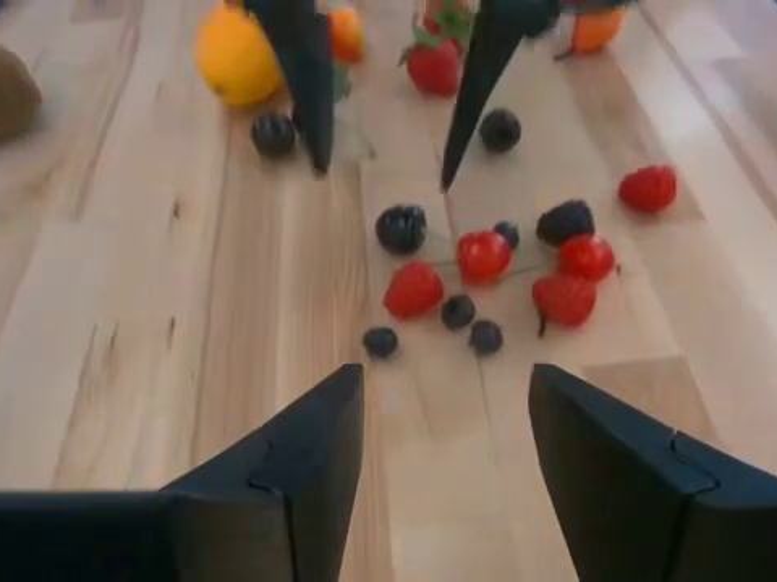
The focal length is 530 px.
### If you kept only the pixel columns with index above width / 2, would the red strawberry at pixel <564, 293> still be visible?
yes

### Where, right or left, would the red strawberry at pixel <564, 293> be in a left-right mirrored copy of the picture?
left

